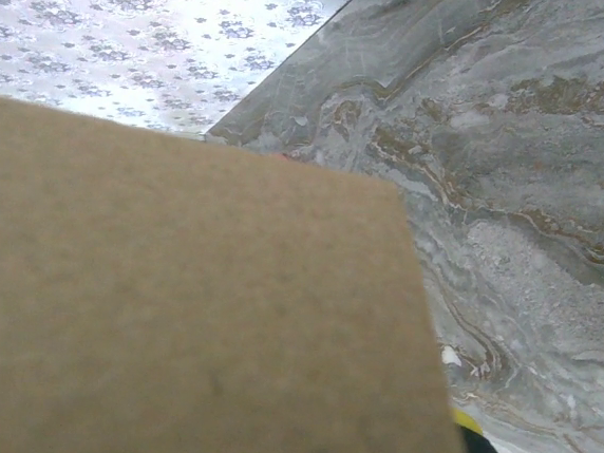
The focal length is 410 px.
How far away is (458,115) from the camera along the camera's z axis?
0.374m

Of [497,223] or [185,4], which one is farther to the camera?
[185,4]

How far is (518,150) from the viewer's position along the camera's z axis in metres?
0.330

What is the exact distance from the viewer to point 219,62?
59.7 centimetres

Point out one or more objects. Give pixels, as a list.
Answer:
- flat brown panel (180, 318)

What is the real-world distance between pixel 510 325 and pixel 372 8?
362mm

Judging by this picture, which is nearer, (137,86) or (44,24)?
(44,24)

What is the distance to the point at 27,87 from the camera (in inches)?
23.64

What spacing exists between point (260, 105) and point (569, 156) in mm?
478

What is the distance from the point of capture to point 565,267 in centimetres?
30.3

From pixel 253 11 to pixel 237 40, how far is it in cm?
6.2

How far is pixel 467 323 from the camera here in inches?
14.68

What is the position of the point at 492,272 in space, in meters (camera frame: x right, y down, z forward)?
(0.164, 0.040, 0.351)

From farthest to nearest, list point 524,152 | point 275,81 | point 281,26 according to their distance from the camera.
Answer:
point 275,81 > point 281,26 > point 524,152

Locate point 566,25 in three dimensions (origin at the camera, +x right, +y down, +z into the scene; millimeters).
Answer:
(195, -148, 298)

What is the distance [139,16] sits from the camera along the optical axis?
47.8cm

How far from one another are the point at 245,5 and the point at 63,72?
28.7 centimetres

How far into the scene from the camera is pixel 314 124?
0.553m
